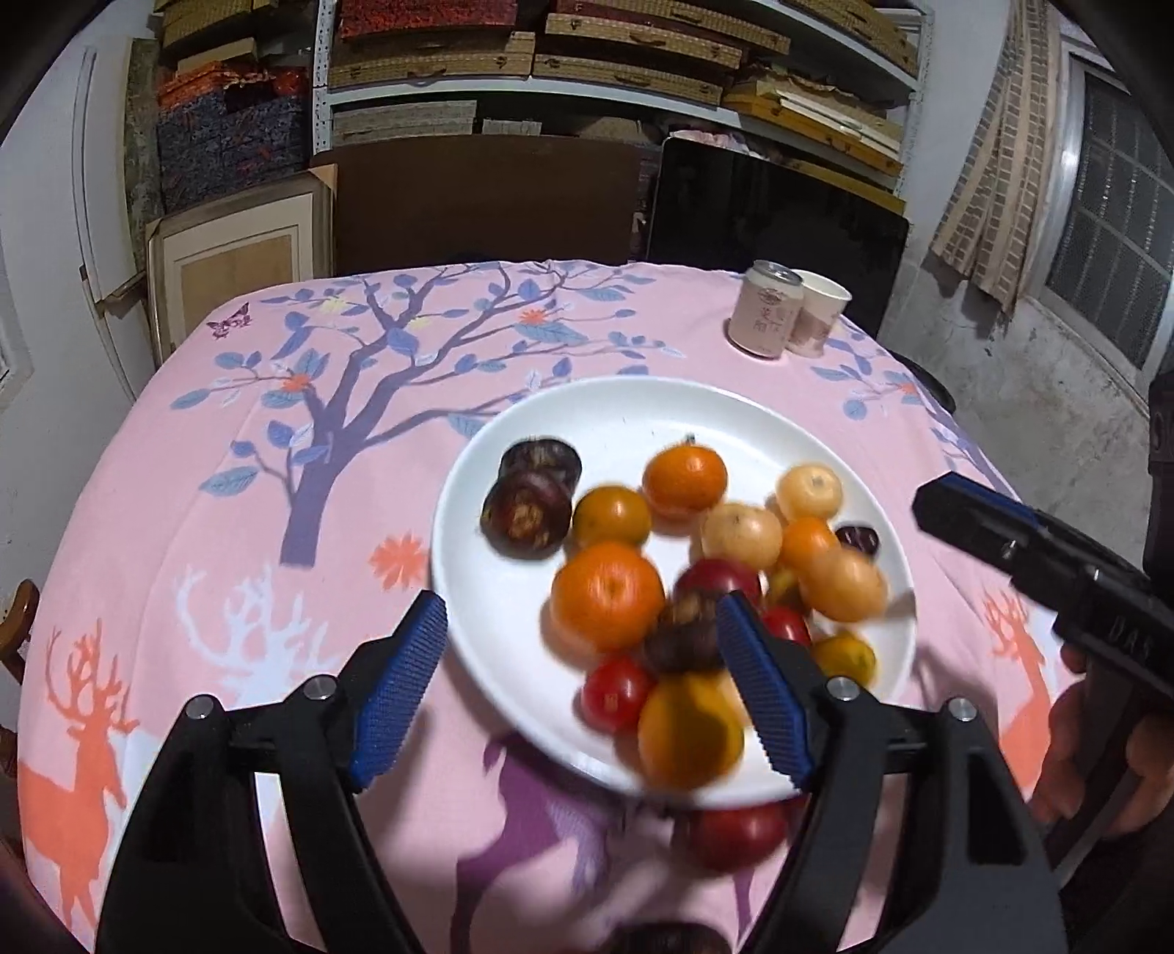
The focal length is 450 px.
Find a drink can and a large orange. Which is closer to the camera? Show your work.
Drink can: at (768, 306), depth ~ 38.6 cm
Large orange: at (609, 594), depth ~ 16.7 cm
Compare the depths: 16.7 < 38.6
Closer: large orange
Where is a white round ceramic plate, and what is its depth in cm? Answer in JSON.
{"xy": [617, 422], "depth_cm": 29.1}
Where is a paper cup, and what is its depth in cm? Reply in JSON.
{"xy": [825, 299], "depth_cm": 39.0}
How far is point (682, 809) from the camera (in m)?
0.15
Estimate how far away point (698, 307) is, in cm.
48.7
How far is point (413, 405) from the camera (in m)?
0.30
